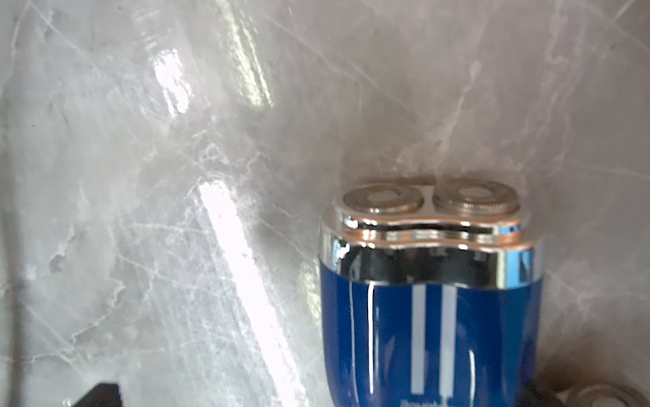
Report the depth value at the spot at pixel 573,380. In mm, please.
Roughly 139 mm from the viewpoint.
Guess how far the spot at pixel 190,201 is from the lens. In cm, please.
Its depth is about 13.8 cm.
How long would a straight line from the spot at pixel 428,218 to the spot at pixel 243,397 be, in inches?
That's roughly 3.8 in.
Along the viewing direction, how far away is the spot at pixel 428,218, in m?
Somewhere near 0.104 m.
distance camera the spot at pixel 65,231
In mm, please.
That's 148 mm.
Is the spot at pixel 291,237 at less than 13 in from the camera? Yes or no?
Yes.
